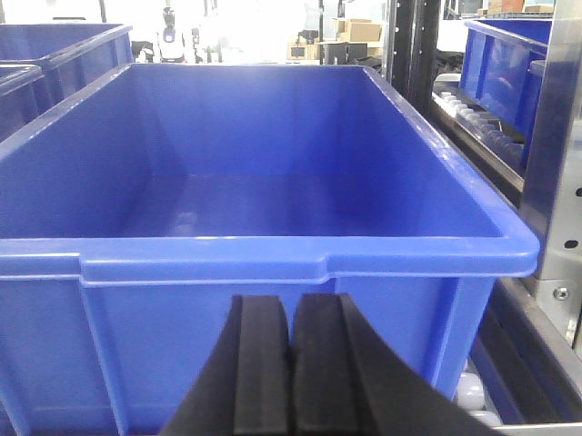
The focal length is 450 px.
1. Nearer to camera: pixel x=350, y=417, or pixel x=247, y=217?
pixel x=350, y=417
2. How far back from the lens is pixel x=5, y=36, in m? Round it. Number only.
1.01
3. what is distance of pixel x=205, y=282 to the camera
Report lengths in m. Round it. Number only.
0.23
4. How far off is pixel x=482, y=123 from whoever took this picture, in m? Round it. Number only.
1.02
